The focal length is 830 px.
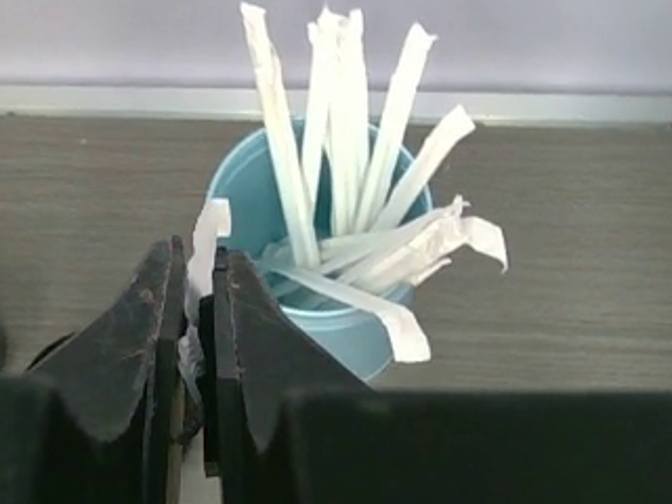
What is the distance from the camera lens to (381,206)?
16.43 inches

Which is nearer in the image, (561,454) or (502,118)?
(561,454)

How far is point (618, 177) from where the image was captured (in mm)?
567

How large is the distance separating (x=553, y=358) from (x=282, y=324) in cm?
44.3

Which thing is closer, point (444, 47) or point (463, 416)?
point (463, 416)

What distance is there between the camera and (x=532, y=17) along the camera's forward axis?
1.733ft

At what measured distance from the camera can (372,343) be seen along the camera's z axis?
43.6 cm

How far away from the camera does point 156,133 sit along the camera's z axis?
57.8cm

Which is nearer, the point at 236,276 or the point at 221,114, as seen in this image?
the point at 236,276

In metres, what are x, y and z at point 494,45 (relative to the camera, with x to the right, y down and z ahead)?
(0.104, -0.138, 0.556)

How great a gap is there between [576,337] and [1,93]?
44.1 cm

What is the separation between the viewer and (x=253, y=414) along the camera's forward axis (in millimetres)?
76

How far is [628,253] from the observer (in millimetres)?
548

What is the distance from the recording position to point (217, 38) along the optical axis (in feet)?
1.822

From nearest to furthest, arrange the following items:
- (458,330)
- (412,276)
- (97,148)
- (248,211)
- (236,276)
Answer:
(236,276) < (412,276) < (248,211) < (458,330) < (97,148)

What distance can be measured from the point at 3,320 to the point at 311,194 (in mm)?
241

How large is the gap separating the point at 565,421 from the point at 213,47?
557 mm

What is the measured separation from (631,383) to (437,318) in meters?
0.115

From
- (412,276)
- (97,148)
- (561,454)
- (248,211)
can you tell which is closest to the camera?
(561,454)

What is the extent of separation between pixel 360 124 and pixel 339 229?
0.209ft

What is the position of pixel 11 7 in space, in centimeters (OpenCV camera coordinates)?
(-22.1, -16.6, 52.5)

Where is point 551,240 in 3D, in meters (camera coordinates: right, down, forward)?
(0.135, -0.009, 0.550)

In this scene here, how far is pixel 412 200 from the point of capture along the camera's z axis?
39.5 cm
